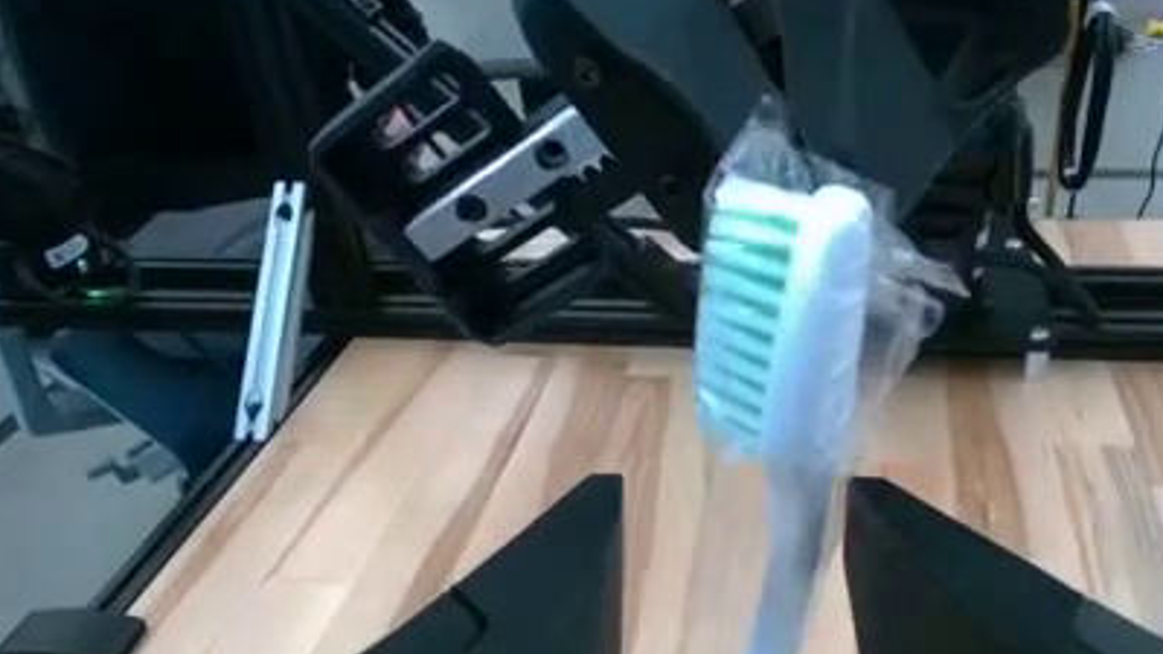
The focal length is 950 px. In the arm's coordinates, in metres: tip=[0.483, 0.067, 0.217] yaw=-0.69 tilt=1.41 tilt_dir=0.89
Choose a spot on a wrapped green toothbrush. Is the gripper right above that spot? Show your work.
Wrapped green toothbrush: pixel (769, 335)
Going straight down, the gripper lands: below the picture
Error right in the picture ~ 0.004 m
Error up in the picture ~ -0.007 m (measured in the arm's xy plane; from this camera angle, the point appears above the landing spot)
Picture right, in the arm's axes = (cos(yaw), sin(yaw)) = (cos(-0.69), sin(-0.69)) = (0.771, -0.637)
Picture up, in the arm's axes = (-sin(yaw), cos(yaw)) = (0.637, 0.771)
Move = error right * picture right + error up * picture up = 0.004 * (0.771, -0.637) + (-0.007) * (0.637, 0.771) = (-0.001, -0.008) m
Goal = tip + move = (0.483, 0.067) + (-0.001, -0.008) = (0.482, 0.059) m
Distance to move = sqrt((-0.001)**2 + (-0.008)**2) = 0.008 m
Lined up (within 0.02 m)? 0.008 < 0.02, so yes
